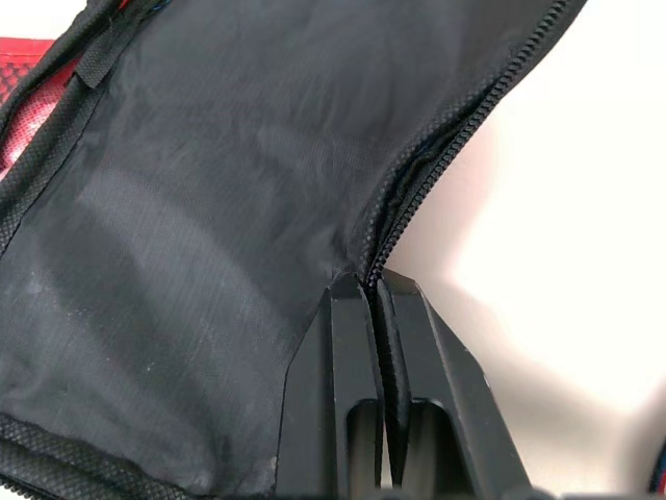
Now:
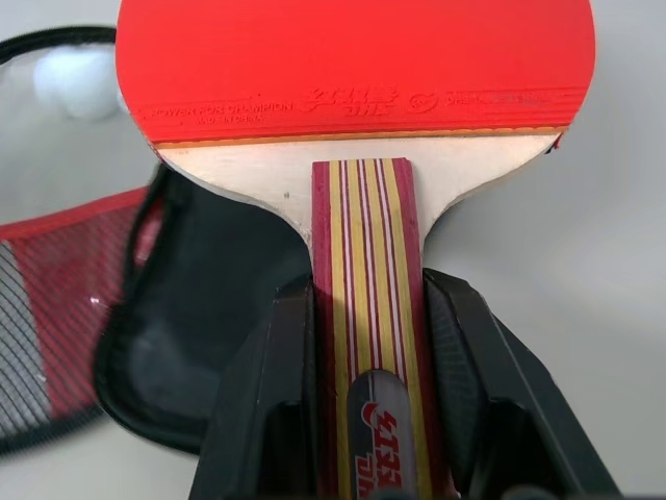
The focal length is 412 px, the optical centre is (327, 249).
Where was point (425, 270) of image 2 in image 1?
on the gripper
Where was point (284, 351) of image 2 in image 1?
on the gripper
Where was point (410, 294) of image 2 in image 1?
moved
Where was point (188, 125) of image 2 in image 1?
out of view
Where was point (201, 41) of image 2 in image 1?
out of view
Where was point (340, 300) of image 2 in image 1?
moved
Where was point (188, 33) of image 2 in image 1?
out of view
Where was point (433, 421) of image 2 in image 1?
on the gripper
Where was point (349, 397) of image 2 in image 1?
moved
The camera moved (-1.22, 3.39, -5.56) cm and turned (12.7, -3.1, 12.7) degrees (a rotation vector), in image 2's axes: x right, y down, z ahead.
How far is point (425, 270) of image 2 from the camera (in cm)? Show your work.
Same point in image 1: it moves with the camera, so can't triangulate
Depth: about 9.2 cm
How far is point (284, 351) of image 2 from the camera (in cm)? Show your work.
Same point in image 1: it moves with the camera, so can't triangulate
Depth: about 6.4 cm
